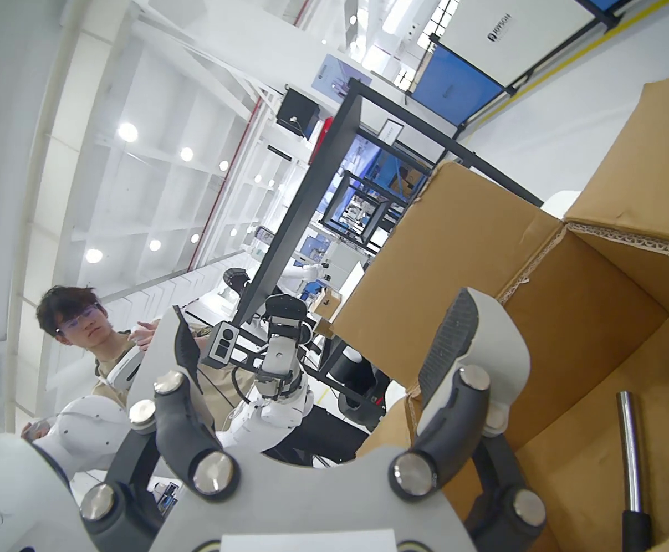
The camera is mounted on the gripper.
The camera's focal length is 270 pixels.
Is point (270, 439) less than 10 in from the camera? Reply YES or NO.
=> NO.
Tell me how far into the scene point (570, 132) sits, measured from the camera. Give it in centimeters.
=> Around 155.9 cm.
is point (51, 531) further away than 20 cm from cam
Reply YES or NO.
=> YES.
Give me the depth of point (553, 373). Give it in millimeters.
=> Around 270 mm.
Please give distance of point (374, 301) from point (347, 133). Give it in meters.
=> Around 0.734 m.
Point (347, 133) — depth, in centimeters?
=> Around 85.5 cm.
